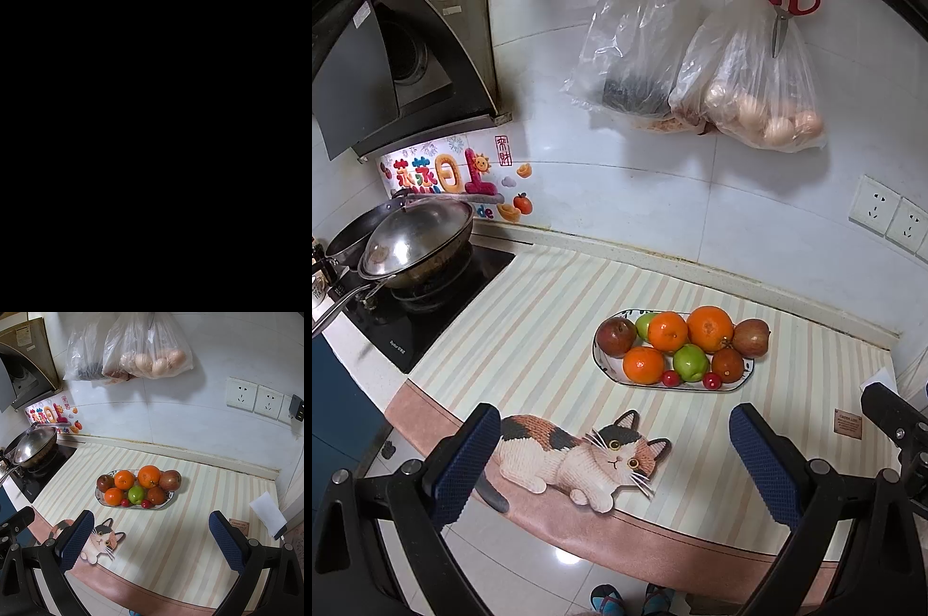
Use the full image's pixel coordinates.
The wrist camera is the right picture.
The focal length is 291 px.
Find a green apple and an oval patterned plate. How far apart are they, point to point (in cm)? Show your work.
Green apple: at (690, 363), depth ≈ 41.7 cm
Oval patterned plate: at (746, 372), depth ≈ 43.3 cm
Gap across the image ≈ 10.5 cm
Depth gap = 43.3 − 41.7 = 1.6 cm
Total distance = √(gap across the image² + depth gap²) = √(10.5² + 1.6²) = 10.6 cm
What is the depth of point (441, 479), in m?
0.065
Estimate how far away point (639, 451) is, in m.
0.381
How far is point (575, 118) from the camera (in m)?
0.445
